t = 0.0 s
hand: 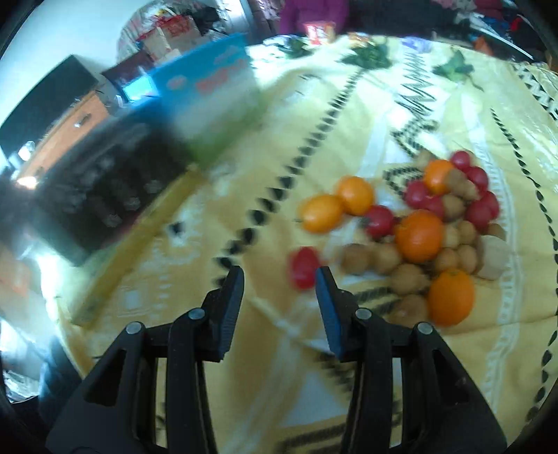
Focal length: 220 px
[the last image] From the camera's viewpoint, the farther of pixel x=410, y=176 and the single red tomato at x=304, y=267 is pixel x=410, y=176.
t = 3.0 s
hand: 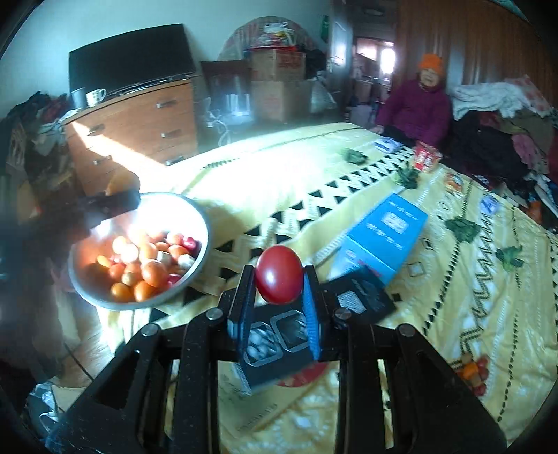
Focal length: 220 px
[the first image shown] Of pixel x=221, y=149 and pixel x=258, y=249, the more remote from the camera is pixel x=221, y=149.
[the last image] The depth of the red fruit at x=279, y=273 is 10.6 cm.
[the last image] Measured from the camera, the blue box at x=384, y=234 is 25.7 cm away.
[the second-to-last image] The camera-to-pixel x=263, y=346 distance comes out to 12.3 cm.
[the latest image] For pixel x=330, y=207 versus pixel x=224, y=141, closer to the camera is pixel x=330, y=207.
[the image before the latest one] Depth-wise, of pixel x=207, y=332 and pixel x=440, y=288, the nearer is pixel x=207, y=332.
